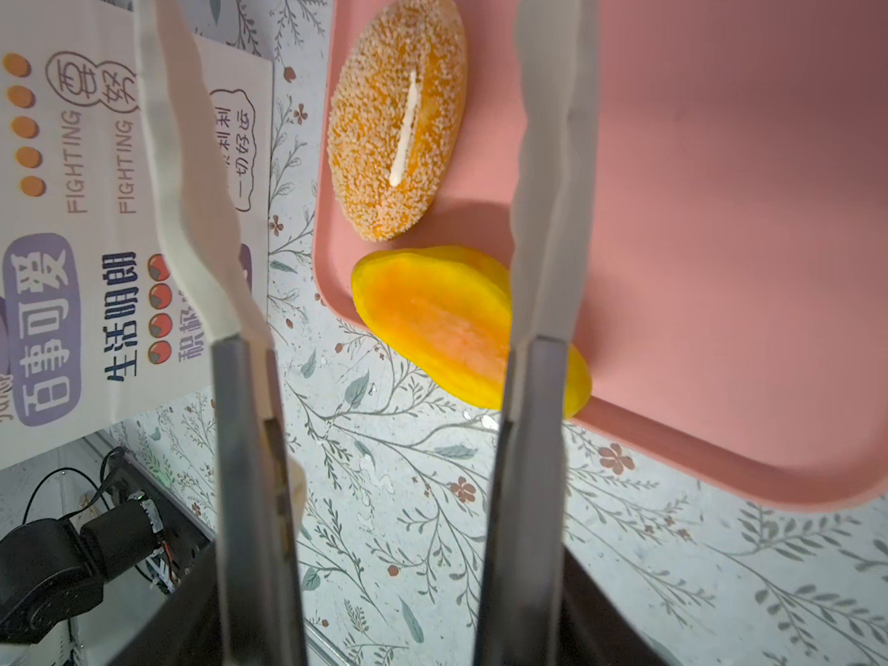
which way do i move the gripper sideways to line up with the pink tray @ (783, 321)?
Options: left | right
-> right
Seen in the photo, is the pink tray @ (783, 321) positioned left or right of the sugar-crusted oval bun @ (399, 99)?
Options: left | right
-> right
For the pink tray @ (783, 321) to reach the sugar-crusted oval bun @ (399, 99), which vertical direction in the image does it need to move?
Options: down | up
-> up
